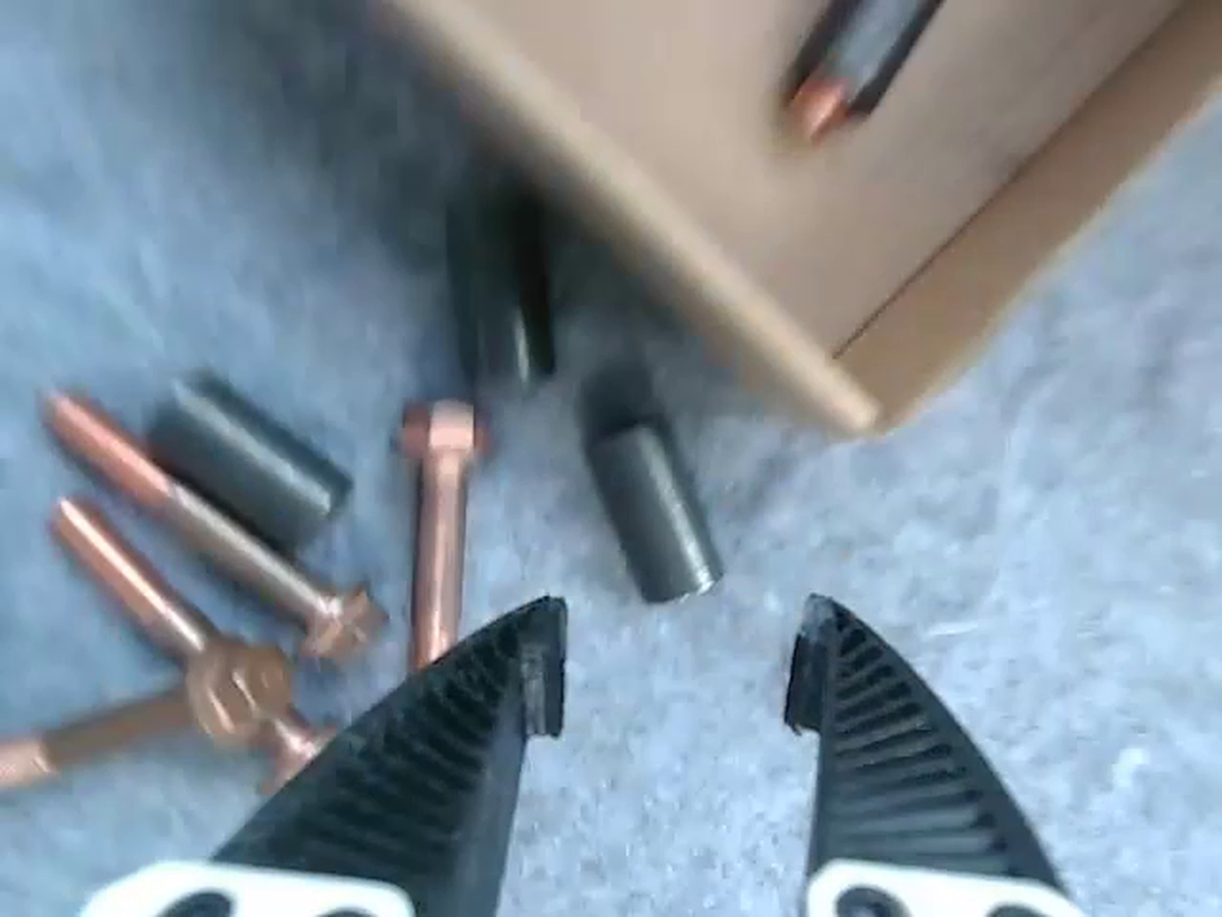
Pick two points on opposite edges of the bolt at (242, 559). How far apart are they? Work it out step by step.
Real size ≈ 7.2 cm
Endpoints: (53, 431), (366, 643)
Size in pixels = sqrt((366 - 53)^2 + (643 - 431)^2) = 378 px
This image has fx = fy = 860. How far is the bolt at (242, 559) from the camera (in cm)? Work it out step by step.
Depth = focal length * real size / size in pixels = 860 * 7.2 / 378 = 16.4 cm
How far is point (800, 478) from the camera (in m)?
0.180
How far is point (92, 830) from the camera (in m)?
0.177
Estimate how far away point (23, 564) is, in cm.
17.1
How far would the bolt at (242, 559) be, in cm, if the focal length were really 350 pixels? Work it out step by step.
Depth = focal length * real size / size in pixels = 350 * 7.2 / 378 = 6.7 cm
